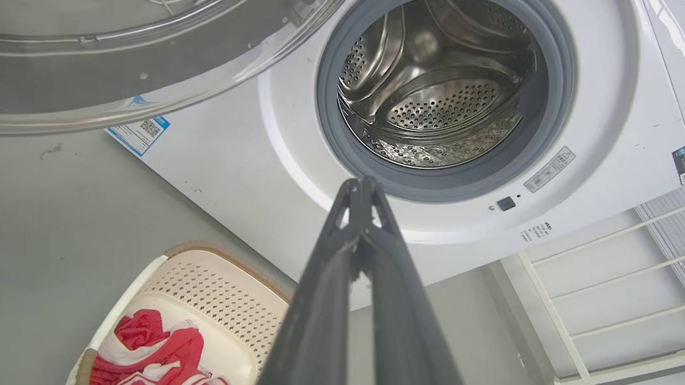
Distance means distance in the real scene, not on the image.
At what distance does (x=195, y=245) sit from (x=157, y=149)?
21.4 centimetres

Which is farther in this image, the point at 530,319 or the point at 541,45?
the point at 530,319

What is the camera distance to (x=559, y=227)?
486 millimetres

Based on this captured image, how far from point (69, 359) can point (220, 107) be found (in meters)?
0.38

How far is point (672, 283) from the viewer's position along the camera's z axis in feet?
4.35

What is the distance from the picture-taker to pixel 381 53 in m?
0.75

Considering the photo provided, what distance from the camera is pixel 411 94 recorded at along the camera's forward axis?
79.2 cm

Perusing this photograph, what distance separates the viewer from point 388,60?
0.76 metres

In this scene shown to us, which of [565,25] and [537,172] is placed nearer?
[565,25]

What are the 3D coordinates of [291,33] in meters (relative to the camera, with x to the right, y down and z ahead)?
(-0.039, -0.122, 0.236)

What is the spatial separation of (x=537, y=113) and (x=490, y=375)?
125.7cm

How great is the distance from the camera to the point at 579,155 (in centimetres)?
42.4

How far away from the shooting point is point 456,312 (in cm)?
128.6

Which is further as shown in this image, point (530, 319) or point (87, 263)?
point (530, 319)

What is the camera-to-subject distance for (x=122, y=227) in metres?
0.53

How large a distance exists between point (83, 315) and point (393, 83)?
0.74 m

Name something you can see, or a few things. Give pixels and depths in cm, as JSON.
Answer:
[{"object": "white rail rack", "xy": [652, 306], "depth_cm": 137.4}]

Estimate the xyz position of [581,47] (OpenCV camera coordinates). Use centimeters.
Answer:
(28.7, -17.4, 34.0)
